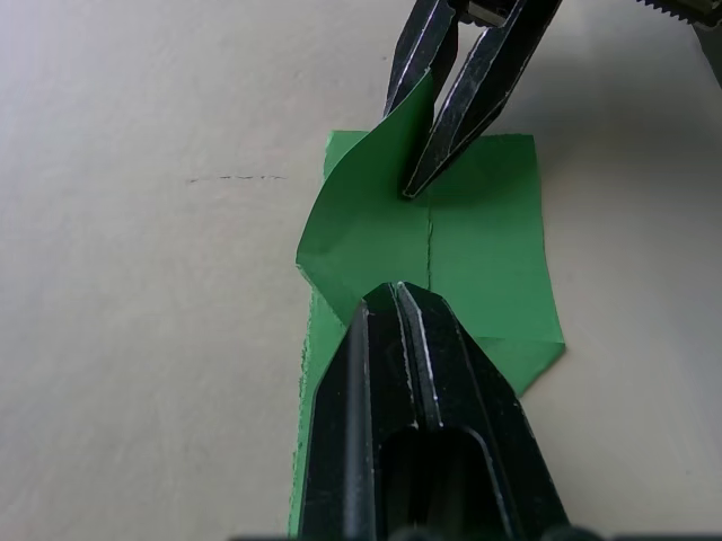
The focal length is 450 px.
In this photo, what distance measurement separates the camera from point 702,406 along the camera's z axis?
0.389ft

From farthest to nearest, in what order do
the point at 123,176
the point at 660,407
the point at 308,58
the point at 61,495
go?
1. the point at 308,58
2. the point at 123,176
3. the point at 660,407
4. the point at 61,495

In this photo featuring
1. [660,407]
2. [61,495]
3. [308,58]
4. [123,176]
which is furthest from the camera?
[308,58]

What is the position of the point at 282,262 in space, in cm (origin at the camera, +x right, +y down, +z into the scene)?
(-2.2, -0.2, 12.8)

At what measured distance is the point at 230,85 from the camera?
16.2 cm

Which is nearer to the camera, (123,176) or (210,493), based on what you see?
(210,493)

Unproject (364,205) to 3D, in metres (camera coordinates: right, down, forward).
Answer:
(0.001, -0.019, 0.136)

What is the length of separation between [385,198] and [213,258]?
5.4 centimetres

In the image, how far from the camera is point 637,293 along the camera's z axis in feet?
0.440

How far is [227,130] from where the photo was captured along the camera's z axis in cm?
15.1

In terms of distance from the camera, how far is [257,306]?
4.73 inches

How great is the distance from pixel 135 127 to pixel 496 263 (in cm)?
12.6

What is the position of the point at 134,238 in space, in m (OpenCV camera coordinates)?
(-0.066, -0.009, 0.129)

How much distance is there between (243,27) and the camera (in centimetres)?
17.8

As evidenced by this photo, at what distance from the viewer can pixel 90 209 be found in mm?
133

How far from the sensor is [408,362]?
66 millimetres

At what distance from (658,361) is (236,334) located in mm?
117

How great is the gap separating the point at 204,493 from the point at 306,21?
0.175 m

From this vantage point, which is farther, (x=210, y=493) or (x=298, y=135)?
(x=298, y=135)

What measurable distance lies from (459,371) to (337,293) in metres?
0.062

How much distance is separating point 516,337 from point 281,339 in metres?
0.064

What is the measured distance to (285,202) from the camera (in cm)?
13.9
